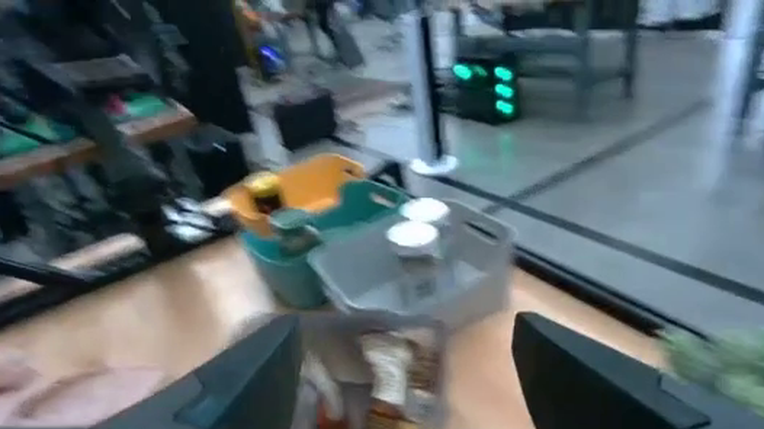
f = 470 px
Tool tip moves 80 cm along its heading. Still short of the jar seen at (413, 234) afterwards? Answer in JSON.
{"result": false}
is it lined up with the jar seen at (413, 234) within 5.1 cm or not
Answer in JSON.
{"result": false}
